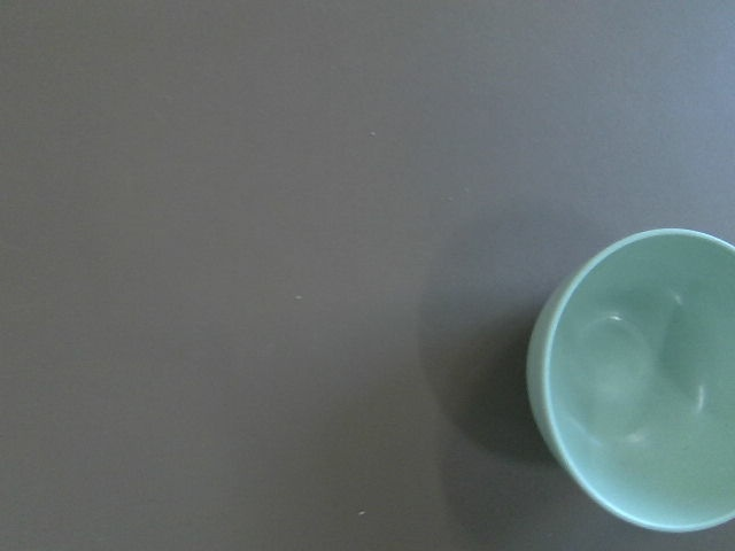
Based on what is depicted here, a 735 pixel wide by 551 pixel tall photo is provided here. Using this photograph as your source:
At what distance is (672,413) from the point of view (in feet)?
0.928

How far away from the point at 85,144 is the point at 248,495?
0.627 ft

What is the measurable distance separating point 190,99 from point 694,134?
29.5 centimetres

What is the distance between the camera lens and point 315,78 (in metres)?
0.287

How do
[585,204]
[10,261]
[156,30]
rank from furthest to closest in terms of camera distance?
[585,204]
[156,30]
[10,261]

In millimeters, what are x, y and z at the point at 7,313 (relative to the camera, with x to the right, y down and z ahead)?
(-170, 17, 251)

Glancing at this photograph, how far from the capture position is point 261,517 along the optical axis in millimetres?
260

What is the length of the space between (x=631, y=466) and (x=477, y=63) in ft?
0.761

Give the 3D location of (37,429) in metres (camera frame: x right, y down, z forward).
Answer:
(-0.154, 0.071, 0.248)

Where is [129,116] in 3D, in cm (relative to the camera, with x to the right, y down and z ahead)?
(-12.0, -8.2, 26.9)

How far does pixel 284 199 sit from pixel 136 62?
0.102 metres

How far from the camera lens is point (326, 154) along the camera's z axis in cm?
28.3

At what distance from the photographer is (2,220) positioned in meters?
0.255

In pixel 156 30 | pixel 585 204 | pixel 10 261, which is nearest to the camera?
pixel 10 261

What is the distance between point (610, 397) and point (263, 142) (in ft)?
0.753

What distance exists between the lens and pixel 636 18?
325mm

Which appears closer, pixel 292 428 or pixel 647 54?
pixel 292 428

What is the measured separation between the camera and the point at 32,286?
25.4 cm

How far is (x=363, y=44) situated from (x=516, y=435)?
0.229 m

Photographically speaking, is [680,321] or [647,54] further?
[647,54]

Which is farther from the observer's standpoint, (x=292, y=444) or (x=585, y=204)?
(x=585, y=204)

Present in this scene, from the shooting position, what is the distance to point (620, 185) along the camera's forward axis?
12.32 inches

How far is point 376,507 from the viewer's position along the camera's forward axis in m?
0.270
